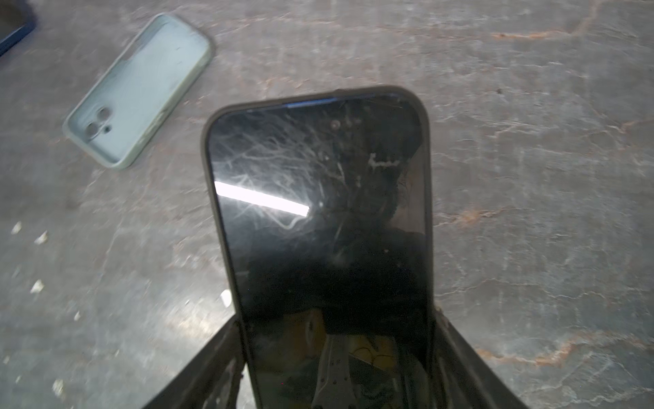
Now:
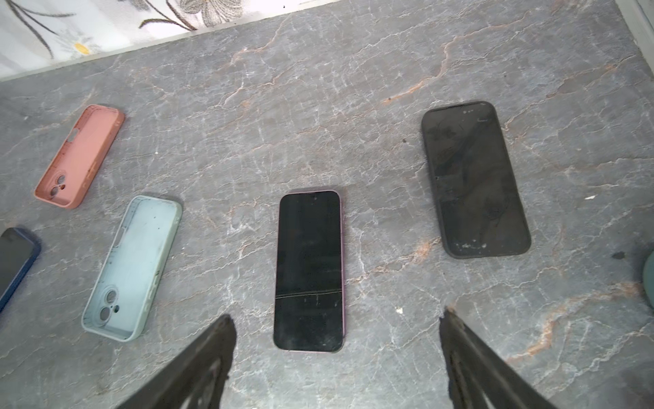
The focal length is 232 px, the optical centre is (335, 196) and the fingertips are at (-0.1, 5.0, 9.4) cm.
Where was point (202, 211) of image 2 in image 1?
[235, 66]
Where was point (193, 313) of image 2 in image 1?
[192, 170]
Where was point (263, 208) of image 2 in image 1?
[307, 95]
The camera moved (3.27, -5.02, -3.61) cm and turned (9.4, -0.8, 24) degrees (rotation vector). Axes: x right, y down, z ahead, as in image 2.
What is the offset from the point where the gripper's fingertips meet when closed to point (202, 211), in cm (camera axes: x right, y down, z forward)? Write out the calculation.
Match in image 1: (235, 66)
Lens distortion: small, but non-square pixels can throw off triangulation
Depth ~ 28.5 cm
Right of the camera = (x - centre x) * depth / focal length = (202 - 335) * 28.5 / 232 = -16.3 cm
Down from the camera = (y - centre y) * depth / focal length = (211 - 196) * 28.5 / 232 = 1.8 cm
From the fingertips = (right, down, depth) - fingertips = (-16.3, 1.8, 28.5) - (-0.1, 5.0, 9.4) = (-16.2, -3.2, 19.1) cm
Between the fingers? no
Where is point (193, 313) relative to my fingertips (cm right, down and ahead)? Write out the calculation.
Match in image 1: (192, 170)
Lens distortion: small, but non-square pixels can throw off triangulation
Depth ~ 25.3 cm
Right of the camera ~ -15.6 cm
Down from the camera ~ 12.0 cm
From the fingertips = (right, down, depth) - fingertips = (-15.6, 12.0, 25.3) - (-0.1, 5.0, 9.4) = (-15.5, 7.0, 15.9) cm
Between the fingers? no
